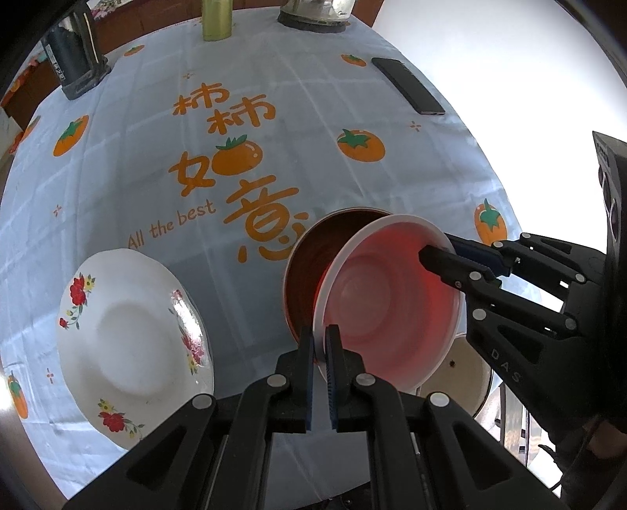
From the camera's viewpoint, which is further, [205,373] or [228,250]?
[228,250]

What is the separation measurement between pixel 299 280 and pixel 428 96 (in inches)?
16.32

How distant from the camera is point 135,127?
211mm

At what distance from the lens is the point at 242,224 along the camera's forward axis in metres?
0.217

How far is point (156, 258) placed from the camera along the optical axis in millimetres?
195

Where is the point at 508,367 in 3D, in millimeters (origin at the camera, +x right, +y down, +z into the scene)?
(79, 40, 69)

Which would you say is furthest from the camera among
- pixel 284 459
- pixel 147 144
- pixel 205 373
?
pixel 147 144

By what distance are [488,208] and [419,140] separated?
0.148 m

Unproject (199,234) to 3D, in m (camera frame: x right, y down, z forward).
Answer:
(-0.110, -0.034, 0.207)

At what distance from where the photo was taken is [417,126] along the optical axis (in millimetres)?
294

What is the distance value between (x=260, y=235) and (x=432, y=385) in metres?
0.241

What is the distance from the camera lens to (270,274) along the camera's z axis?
21.3 cm

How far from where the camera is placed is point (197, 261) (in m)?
0.202

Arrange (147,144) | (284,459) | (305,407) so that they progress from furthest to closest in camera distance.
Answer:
1. (147,144)
2. (284,459)
3. (305,407)

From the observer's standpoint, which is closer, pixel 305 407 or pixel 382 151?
pixel 305 407

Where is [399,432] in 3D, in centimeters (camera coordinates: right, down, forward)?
(2.3, 4.4, 5.2)

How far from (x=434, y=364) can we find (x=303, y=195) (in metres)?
0.193

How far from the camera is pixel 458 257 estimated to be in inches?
5.01

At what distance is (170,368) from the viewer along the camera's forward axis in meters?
0.165

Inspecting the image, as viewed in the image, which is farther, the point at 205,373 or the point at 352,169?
the point at 352,169

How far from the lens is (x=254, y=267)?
0.695 ft

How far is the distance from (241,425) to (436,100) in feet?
1.659

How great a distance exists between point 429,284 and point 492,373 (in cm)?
14.9
